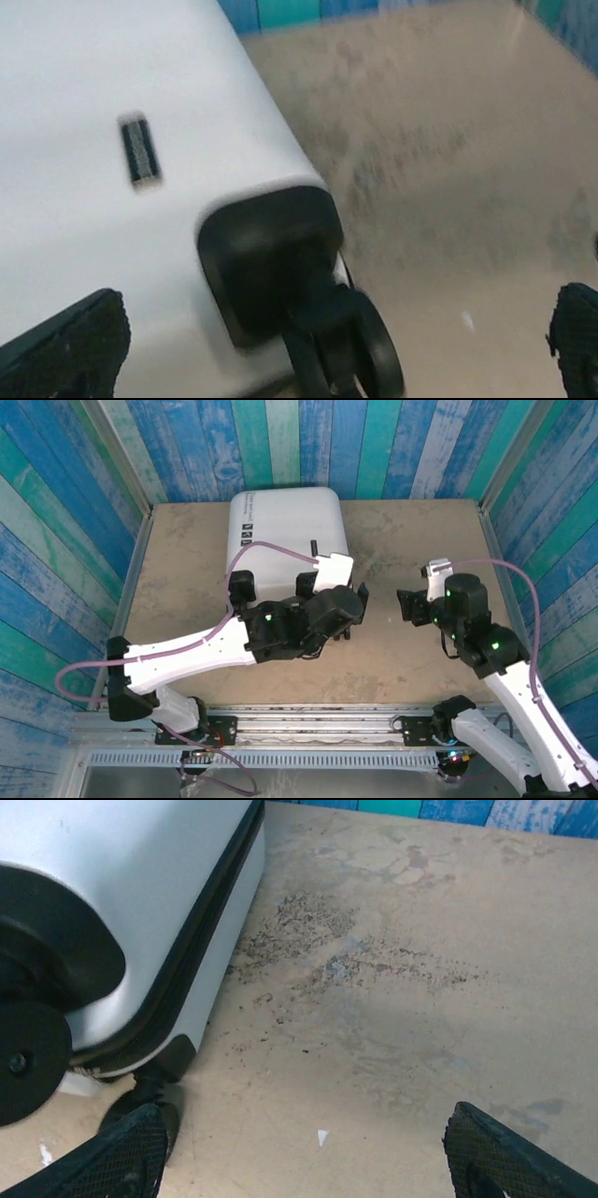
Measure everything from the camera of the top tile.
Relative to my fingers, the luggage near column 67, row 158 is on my left.
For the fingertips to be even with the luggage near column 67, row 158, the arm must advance 14 cm.
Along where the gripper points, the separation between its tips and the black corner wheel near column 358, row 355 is 8 cm.
